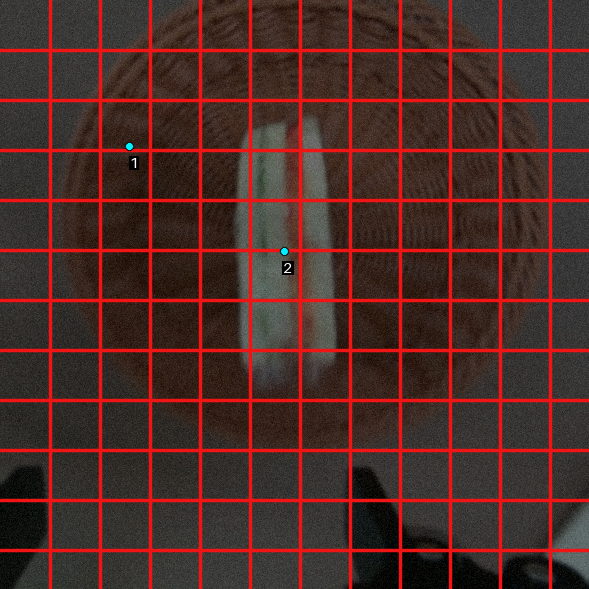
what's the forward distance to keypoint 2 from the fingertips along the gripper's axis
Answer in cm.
12.1 cm
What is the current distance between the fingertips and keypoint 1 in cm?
23.7 cm
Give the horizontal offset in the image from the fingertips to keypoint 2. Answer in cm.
Right 3.8 cm
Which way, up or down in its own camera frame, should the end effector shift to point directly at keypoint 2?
Up
